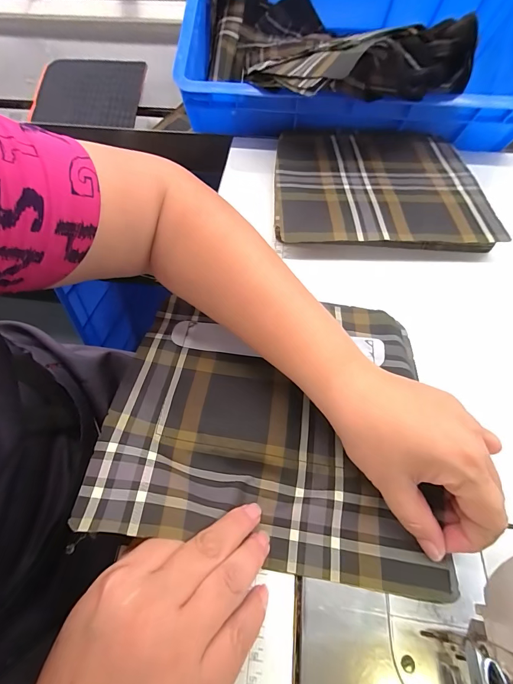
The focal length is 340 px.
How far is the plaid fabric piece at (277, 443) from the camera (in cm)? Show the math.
Endpoints: (70, 522), (401, 524)
Physical size ≈ 25.9 cm
Apparent size = √((401 − 70)² + (524 − 522)²) = 331 px
Depth = focal length × physical size / apparent size = 340 × 25.9 / 331 = 26.6 cm
